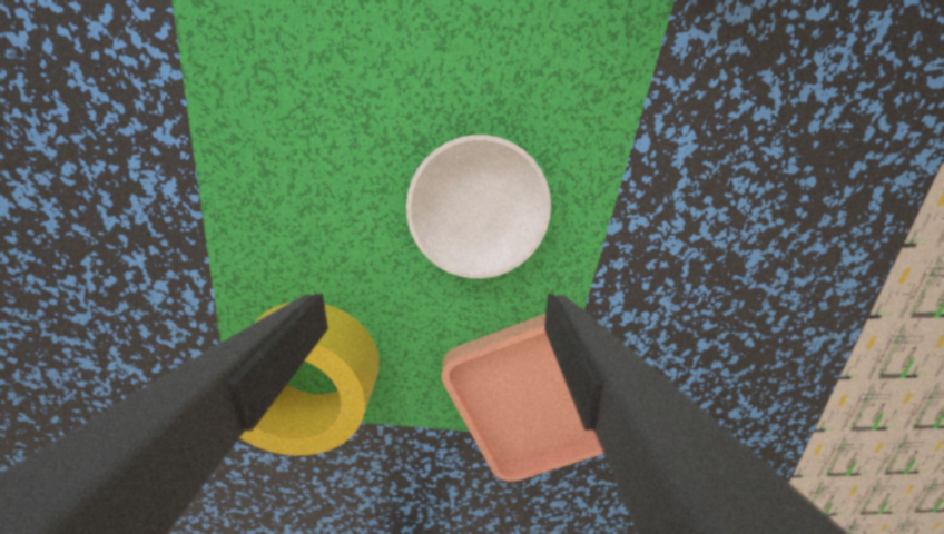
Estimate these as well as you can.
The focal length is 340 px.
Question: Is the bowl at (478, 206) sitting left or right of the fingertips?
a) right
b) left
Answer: a

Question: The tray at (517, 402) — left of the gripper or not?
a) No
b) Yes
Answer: a

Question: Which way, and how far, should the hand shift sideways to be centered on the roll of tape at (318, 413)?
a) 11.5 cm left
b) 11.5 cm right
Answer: a

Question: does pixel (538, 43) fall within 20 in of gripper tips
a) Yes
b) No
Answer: a

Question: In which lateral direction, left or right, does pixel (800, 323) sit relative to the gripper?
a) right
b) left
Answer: a

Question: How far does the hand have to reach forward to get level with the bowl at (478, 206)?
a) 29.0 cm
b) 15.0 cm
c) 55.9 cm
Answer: b

